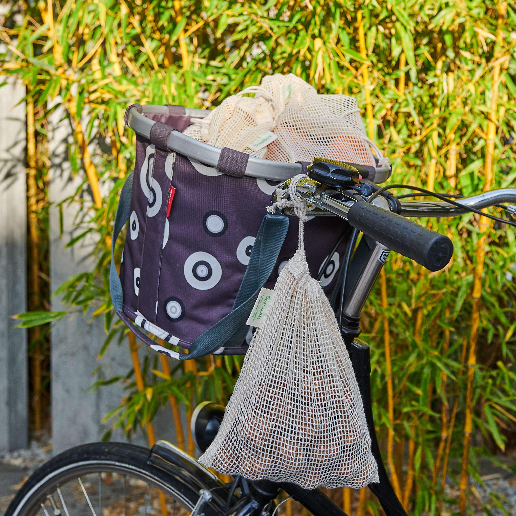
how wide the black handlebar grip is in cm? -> 3.5 centimeters
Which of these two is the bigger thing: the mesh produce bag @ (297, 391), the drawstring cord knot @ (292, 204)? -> the mesh produce bag
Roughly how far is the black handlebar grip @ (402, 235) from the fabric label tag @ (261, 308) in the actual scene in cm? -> 24.4 centimeters
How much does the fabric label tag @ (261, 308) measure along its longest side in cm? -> 4.9 centimeters
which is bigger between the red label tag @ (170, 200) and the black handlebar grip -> the black handlebar grip
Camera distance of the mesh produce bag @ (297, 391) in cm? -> 94.2 centimeters
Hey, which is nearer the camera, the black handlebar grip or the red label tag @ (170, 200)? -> the black handlebar grip
